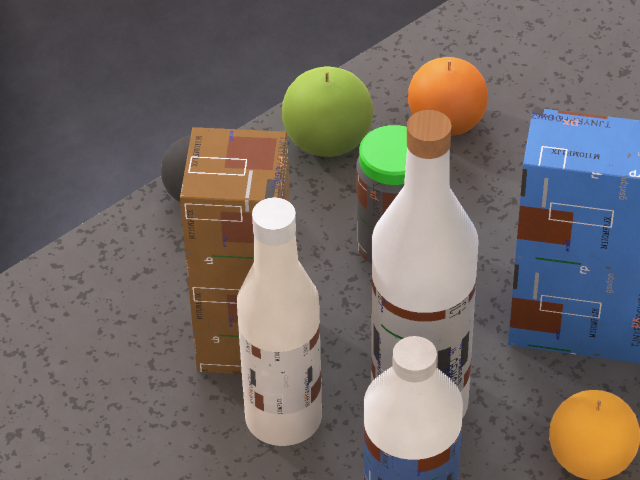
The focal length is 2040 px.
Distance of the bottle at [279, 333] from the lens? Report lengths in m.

about 1.47 m

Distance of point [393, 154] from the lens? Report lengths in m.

about 1.61 m

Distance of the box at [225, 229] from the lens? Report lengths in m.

about 1.49 m

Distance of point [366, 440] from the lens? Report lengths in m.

about 1.44 m

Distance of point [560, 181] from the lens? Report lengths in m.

about 1.48 m

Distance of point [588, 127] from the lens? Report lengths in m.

about 1.50 m

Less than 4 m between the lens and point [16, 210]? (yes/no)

yes

